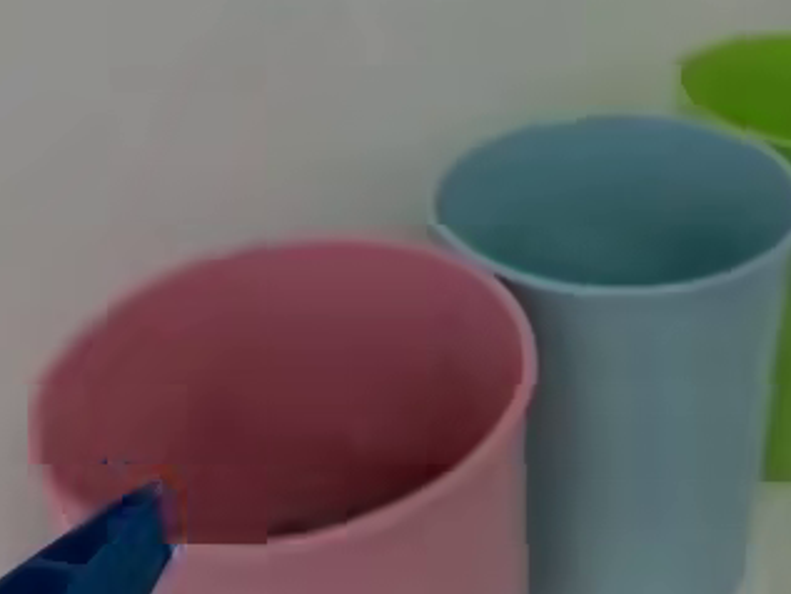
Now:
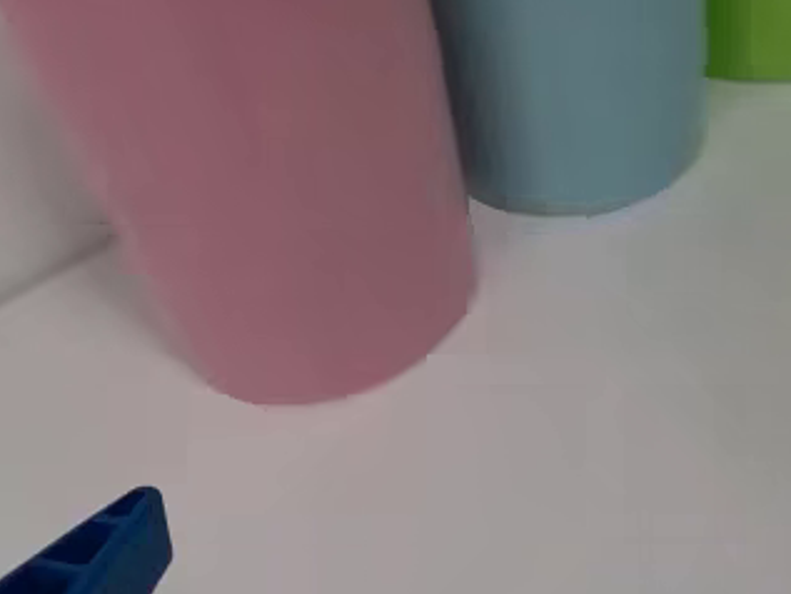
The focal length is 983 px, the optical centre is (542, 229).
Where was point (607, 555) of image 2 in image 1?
out of view
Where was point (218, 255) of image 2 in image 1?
out of view
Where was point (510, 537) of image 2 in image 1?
out of view
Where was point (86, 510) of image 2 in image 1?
out of view
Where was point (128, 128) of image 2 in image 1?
out of view
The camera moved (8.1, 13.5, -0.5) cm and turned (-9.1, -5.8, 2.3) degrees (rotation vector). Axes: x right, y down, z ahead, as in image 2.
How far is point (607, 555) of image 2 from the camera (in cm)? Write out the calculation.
In image 1: out of view, so can't triangulate
Depth ≈ 34.5 cm
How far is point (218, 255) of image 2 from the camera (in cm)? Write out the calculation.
In image 1: out of view, so can't triangulate
Depth ≈ 37.7 cm
